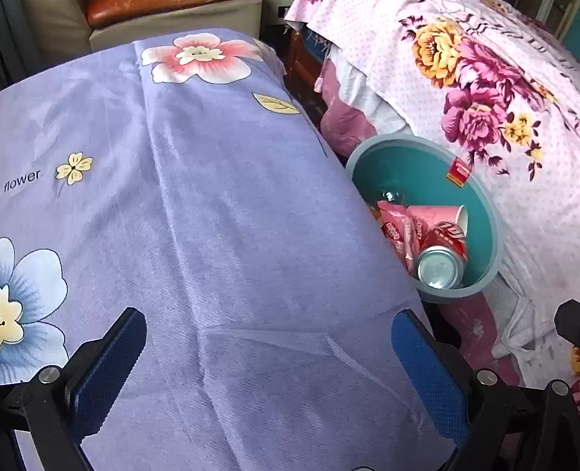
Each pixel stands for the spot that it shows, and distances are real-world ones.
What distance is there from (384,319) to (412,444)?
3.78 inches

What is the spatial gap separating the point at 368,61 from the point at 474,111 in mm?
241

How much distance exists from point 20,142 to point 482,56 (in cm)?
64.6

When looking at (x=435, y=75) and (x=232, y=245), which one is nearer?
(x=232, y=245)

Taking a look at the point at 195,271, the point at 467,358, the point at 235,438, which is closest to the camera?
the point at 235,438

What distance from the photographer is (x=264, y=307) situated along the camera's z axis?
0.648 ft

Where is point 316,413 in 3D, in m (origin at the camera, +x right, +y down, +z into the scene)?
(0.018, 0.111, 0.168)

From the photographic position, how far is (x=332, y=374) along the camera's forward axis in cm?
18.2

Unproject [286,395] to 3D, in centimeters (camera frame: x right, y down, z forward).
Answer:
(-0.1, 9.9, 17.1)

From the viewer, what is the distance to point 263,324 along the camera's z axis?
19.2 centimetres

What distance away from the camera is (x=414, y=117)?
1.606 ft

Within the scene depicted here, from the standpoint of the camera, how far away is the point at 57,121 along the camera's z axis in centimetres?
25.3

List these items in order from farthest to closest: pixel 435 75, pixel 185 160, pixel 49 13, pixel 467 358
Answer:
pixel 49 13 → pixel 467 358 → pixel 435 75 → pixel 185 160

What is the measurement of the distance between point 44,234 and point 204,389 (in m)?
0.181

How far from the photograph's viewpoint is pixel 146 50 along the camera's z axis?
0.321 metres

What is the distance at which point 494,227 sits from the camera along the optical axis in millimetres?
348

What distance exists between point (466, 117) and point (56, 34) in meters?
1.132

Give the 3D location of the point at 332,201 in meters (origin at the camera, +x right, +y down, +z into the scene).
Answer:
(0.035, -0.028, 0.246)

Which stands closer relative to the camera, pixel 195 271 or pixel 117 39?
pixel 195 271

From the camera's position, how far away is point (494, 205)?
0.358 meters

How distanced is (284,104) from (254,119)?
41mm

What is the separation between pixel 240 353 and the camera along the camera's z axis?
18.0cm

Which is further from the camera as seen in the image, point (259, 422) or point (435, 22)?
point (435, 22)
